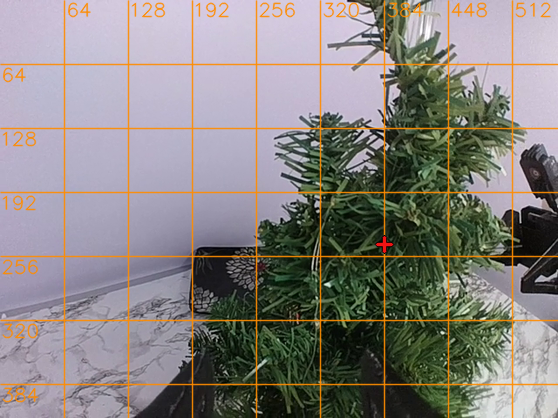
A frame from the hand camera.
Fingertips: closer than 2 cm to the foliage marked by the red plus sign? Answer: No.
